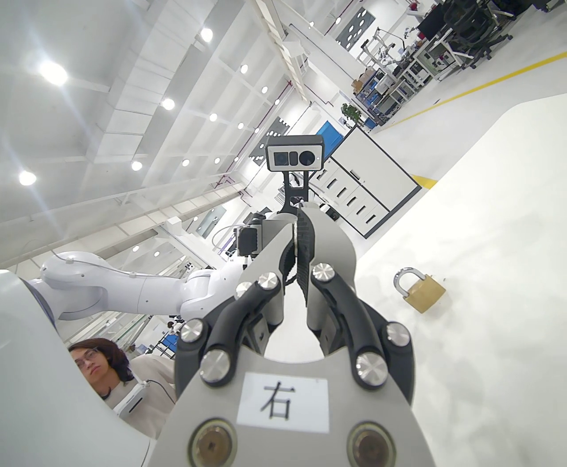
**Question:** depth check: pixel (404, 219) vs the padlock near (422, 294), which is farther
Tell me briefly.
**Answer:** Pixel (404, 219), I'd say.

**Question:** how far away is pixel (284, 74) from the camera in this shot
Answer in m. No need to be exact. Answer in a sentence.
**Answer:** It's 6.0 m away.

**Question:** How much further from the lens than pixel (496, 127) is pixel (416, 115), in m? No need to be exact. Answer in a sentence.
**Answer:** That's about 3.8 m.

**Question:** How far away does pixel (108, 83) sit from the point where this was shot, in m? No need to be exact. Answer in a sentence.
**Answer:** The camera is 2.5 m from pixel (108, 83).

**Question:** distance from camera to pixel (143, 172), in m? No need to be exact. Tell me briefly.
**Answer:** 4.2 m or so.

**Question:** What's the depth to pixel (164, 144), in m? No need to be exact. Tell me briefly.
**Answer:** Maybe 4.2 m.

